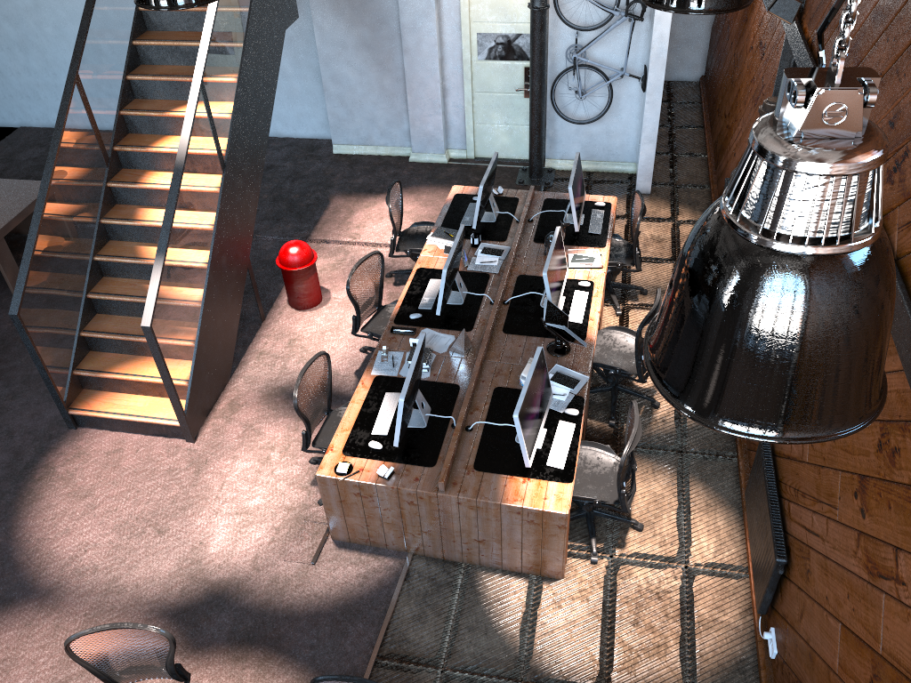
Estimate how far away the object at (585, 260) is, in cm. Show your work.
Endpoints: (567, 258), (602, 259)
True span ≈ 31.7 cm
Span in pixels = √((602 − 567)² + (259 − 258)²) = 35 px
Focal length ≈ 790 px
Depth = focal length × true span ÷ span in pixels = 790 × 31.7 ÷ 35 = 715.5 cm
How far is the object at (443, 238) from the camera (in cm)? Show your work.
Endpoints: (427, 236), (452, 245)
True span ≈ 26.0 cm
Span in pixels = √((452 − 427)² + (245 − 236)²) = 27 px
Depth = focal length × true span ÷ span in pixels = 790 × 26.0 ÷ 27 = 760.7 cm
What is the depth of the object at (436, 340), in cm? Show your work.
Endpoints: (418, 336), (450, 345)
True span ≈ 28.0 cm
Span in pixels = √((450 − 418)² + (345 − 336)²) = 33 px
Depth = focal length × true span ÷ span in pixels = 790 × 28.0 ÷ 33 = 670.3 cm
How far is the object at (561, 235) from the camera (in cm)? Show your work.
Endpoints: (544, 246), (572, 225)
True span ≈ 32.7 cm
Span in pixels = √((572 − 544)² + (246 − 225)²) = 35 px
Depth = focal length × true span ÷ span in pixels = 790 × 32.7 ÷ 35 = 738.1 cm
